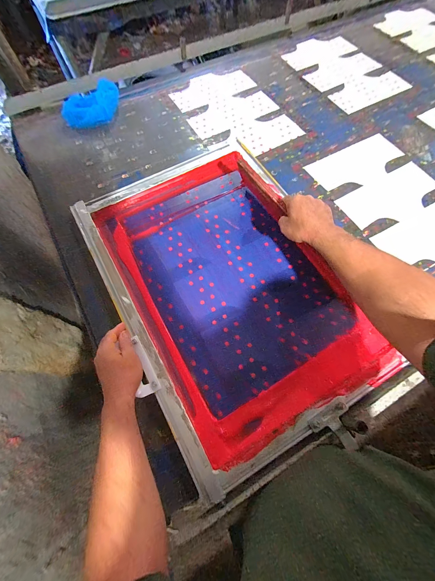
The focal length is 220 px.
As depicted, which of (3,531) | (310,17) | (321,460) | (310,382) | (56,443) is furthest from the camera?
(310,17)

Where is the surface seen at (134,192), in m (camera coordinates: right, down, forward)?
(-0.238, -0.275, 0.636)

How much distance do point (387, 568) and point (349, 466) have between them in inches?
4.41

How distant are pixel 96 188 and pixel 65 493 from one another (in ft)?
3.514

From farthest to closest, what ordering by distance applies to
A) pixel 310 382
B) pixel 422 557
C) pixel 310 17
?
pixel 310 17, pixel 310 382, pixel 422 557

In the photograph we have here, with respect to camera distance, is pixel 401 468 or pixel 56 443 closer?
pixel 401 468

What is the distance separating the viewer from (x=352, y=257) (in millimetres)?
376

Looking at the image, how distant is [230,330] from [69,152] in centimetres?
76.6

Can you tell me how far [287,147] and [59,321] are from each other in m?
1.231

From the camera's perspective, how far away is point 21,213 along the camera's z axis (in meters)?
1.290

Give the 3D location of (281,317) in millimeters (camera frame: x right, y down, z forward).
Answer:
(148, 67, 524)

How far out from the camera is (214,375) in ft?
1.558

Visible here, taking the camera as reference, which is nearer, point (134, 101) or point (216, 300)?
point (216, 300)

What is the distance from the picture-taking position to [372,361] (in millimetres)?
473

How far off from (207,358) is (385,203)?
704mm

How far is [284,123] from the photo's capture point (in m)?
0.799

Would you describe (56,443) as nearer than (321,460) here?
No

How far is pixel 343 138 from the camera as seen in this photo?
781 mm

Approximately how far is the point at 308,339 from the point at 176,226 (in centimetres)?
44.4

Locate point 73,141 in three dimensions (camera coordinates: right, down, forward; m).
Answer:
(-0.477, -0.488, 0.741)

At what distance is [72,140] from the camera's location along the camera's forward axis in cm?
74.3

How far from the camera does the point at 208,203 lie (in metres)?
0.651

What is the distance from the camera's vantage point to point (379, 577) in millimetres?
290
